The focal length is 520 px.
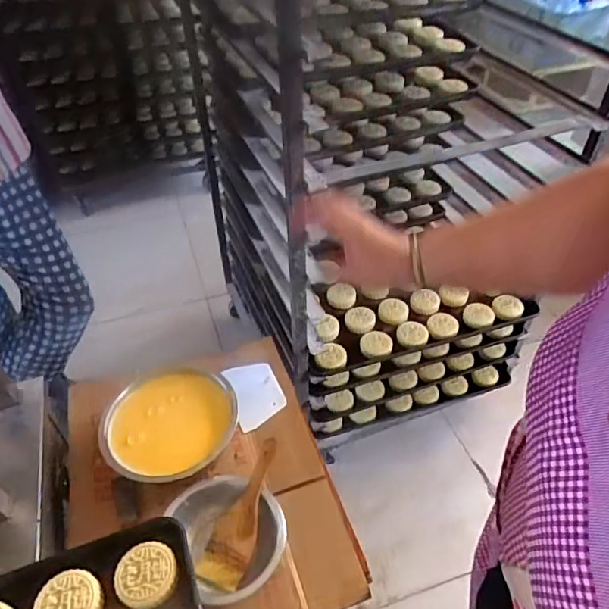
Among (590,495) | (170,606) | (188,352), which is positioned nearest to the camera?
(590,495)

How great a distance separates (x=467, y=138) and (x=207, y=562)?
48.02 inches

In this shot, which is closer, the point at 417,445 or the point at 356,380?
the point at 356,380

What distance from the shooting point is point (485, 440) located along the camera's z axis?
1.518 metres

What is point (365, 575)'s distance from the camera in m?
0.769

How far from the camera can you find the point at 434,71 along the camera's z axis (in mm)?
1363

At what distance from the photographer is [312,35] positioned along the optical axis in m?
1.105

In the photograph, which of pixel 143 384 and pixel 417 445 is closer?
pixel 143 384

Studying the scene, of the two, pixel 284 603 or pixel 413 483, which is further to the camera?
pixel 413 483

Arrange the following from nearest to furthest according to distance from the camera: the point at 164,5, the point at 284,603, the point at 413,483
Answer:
the point at 284,603 < the point at 413,483 < the point at 164,5

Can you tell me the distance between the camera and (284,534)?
76.2cm

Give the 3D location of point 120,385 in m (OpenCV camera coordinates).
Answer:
(-0.370, 0.163, 1.037)

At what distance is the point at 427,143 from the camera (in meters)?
1.406

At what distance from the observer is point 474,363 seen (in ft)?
4.529

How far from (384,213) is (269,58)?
54.0 centimetres

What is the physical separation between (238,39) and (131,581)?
3.157ft

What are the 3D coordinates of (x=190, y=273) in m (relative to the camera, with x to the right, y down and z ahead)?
(-0.507, -0.139, 2.302)

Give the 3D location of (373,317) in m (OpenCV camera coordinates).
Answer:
(0.161, 0.032, 1.213)

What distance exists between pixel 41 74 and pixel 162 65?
0.501m

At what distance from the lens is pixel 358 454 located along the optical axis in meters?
1.457

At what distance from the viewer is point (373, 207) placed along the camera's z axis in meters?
1.448

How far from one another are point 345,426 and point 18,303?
0.871m

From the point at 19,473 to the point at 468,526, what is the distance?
3.556 ft
